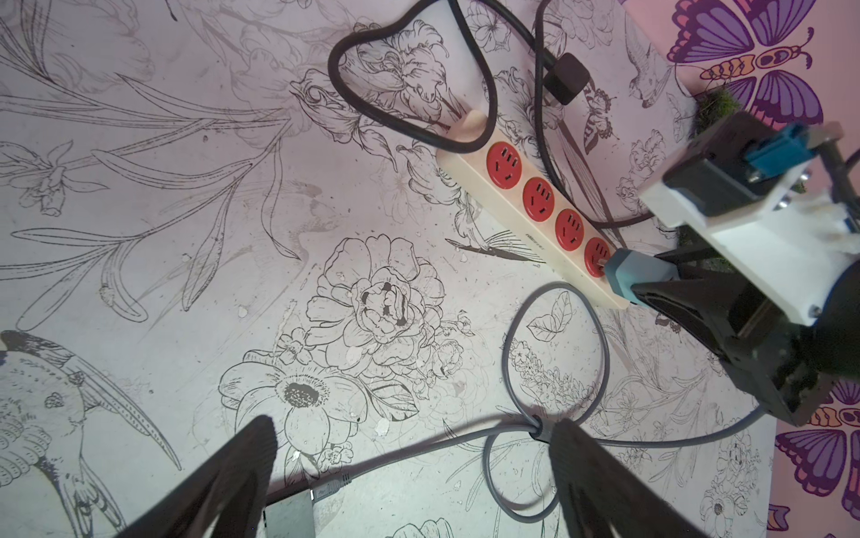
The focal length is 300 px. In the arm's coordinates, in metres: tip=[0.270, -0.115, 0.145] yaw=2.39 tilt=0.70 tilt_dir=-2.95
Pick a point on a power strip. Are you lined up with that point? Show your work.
Power strip: pixel (497, 176)
Going straight down, the gripper lands at: (332, 353)
Error right in the image ≈ 0.124 m
Error up in the image ≈ 0.128 m
Image right, in the arm's axes = (cos(yaw), sin(yaw)) = (cos(2.39), sin(2.39)) = (-0.731, 0.683)
Image up, in the arm's axes = (-sin(yaw), cos(yaw)) = (-0.683, -0.731)
Move = error right × image right + error up × image up = 0.124 × (-0.731, 0.683) + 0.128 × (-0.683, -0.731) = (-0.178, -0.009) m
Target = tip + move = (0.270, -0.115) + (-0.178, -0.009) = (0.092, -0.124) m
Length of the move = √((-0.178)² + (-0.009)²) = 0.178 m
Lined up (within 0.02 m)? 0.178 ≥ 0.02, so no
